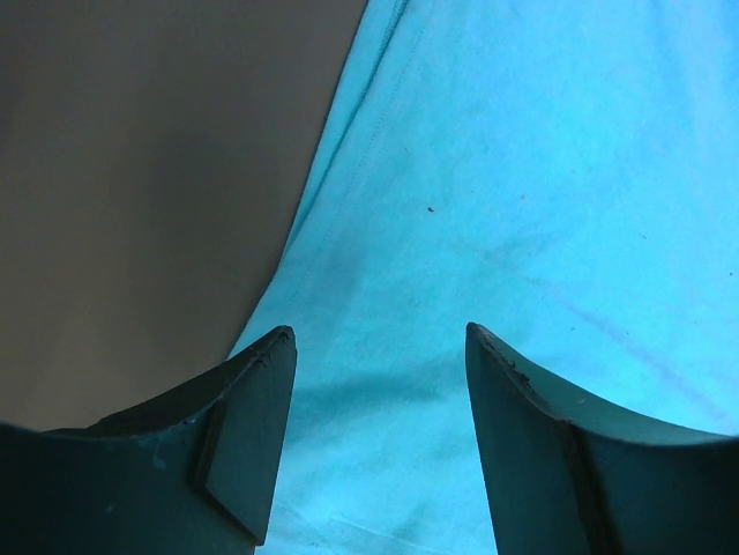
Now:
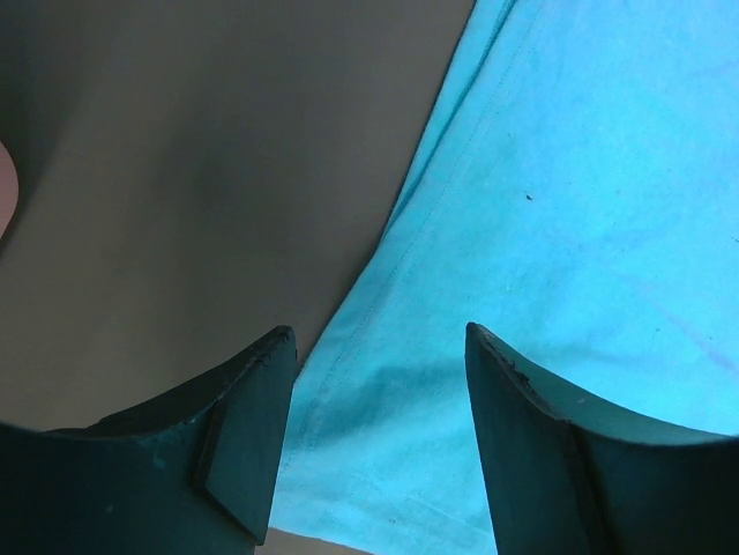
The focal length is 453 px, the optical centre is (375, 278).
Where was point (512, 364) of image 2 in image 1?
on the gripper
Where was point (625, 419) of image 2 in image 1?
on the gripper
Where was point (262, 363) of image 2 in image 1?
on the gripper
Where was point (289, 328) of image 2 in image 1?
on the gripper
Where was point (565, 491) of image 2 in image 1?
on the gripper
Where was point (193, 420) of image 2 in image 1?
on the gripper
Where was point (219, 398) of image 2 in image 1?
on the gripper
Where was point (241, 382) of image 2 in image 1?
on the gripper
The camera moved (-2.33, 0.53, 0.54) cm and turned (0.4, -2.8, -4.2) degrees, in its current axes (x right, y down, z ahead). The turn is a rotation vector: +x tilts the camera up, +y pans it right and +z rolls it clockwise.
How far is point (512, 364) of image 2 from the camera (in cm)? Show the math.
Match in image 1: it moves with the camera, so can't triangulate
Depth by eye ≈ 10.6 cm
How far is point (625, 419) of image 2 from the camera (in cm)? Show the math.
Match in image 1: it moves with the camera, so can't triangulate
Depth by eye ≈ 7.3 cm
